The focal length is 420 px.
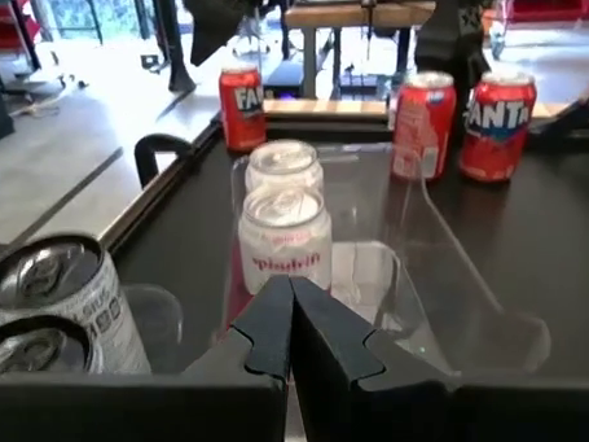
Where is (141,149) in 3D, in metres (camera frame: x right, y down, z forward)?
(-0.237, -0.110, 0.629)

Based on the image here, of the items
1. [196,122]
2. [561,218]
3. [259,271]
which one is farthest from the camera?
[196,122]

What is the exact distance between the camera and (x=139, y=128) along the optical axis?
3.032 m

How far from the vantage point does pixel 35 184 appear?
240.7 cm

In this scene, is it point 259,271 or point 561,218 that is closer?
point 259,271

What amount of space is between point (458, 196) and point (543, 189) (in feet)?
0.335

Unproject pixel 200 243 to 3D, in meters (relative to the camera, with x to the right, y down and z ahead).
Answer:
(-0.109, 0.025, 0.472)

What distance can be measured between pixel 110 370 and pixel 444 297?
11.79 inches

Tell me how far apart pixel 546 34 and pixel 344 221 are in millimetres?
4667

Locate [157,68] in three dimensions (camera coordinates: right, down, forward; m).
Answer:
(-1.383, -1.537, 4.099)

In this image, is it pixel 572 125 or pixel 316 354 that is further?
pixel 572 125

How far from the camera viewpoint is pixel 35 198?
7.449 feet

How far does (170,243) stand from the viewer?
18.67 inches

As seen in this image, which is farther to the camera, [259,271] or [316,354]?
[259,271]

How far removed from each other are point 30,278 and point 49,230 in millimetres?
2127

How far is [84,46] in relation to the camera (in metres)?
4.551

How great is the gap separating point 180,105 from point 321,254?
3.368 meters

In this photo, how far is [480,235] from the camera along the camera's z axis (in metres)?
0.467

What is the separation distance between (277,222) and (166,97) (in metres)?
3.655

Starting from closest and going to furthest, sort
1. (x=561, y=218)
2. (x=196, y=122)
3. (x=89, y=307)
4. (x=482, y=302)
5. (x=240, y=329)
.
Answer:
(x=240, y=329)
(x=89, y=307)
(x=482, y=302)
(x=561, y=218)
(x=196, y=122)

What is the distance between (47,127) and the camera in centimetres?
317.5

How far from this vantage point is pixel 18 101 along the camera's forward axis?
3.608 meters

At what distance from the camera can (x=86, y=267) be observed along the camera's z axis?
185 mm
